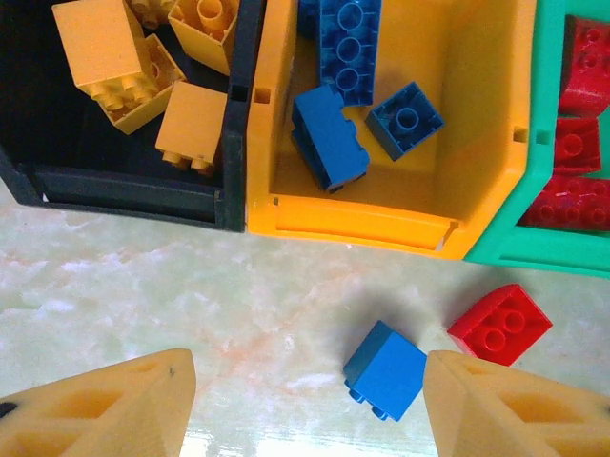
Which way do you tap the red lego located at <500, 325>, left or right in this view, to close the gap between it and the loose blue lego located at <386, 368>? Left
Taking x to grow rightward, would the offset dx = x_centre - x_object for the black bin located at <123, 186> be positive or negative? Positive
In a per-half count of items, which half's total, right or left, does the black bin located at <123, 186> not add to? Right
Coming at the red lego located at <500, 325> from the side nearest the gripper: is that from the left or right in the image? Left
